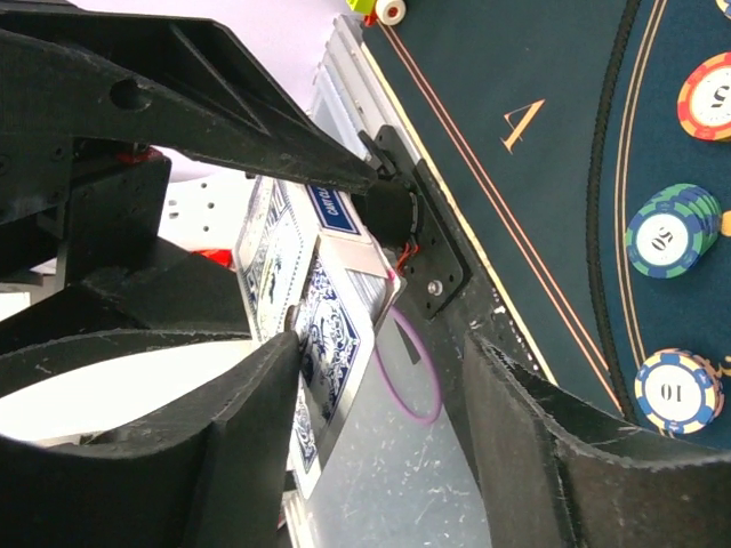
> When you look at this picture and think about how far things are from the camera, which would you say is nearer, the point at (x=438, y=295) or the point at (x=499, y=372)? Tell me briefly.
I'd say the point at (x=499, y=372).
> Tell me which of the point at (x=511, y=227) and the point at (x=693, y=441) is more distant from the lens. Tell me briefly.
The farther one is the point at (x=511, y=227).
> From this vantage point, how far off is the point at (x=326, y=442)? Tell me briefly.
126 mm.
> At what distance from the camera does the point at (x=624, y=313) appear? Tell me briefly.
I'd say 284 mm.
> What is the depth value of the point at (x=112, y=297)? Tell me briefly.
Estimated at 179 mm.
